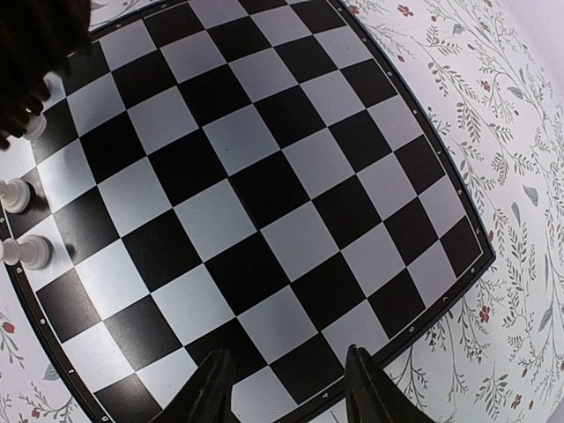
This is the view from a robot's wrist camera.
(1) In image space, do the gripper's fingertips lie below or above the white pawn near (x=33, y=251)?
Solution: Below.
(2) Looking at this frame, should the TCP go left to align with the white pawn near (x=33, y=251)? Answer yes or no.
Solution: Yes.
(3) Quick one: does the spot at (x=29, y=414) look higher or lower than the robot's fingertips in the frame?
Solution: Lower.
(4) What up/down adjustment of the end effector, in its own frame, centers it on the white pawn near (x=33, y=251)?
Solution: Up 0.8 in.
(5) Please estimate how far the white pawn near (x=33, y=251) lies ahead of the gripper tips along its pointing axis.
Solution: 1.3 in.
